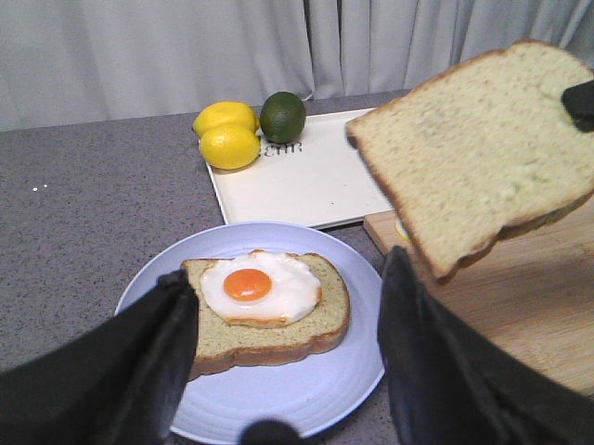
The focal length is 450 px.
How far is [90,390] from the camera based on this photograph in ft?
0.226

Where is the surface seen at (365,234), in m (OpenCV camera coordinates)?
(0.074, 0.035, 0.497)

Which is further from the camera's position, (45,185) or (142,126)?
(142,126)

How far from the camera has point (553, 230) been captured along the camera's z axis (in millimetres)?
481

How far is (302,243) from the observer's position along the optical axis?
452 millimetres

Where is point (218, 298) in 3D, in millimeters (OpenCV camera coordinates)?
(-65, 80, 376)

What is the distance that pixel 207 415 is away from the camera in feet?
1.063

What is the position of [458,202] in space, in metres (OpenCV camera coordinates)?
(0.088, 0.000, 0.249)

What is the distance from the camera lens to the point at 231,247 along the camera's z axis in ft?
1.491

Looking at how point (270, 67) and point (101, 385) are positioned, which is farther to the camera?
point (270, 67)

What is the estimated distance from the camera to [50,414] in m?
0.062

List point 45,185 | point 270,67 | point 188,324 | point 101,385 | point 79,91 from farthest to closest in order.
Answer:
point 270,67 > point 79,91 > point 45,185 > point 188,324 > point 101,385

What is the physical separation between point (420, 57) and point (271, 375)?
0.663 metres

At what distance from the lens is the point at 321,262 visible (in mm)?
425

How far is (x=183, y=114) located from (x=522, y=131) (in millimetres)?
586

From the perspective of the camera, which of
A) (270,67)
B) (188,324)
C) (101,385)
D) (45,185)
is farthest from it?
(270,67)

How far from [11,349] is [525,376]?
1.357 ft

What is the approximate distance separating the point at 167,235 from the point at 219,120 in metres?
0.183

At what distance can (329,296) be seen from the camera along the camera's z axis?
39.3cm

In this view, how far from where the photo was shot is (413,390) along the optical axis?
0.093 metres

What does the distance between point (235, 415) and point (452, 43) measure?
74.9 centimetres

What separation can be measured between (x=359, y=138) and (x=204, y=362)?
20.1 cm

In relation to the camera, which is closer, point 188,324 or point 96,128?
point 188,324
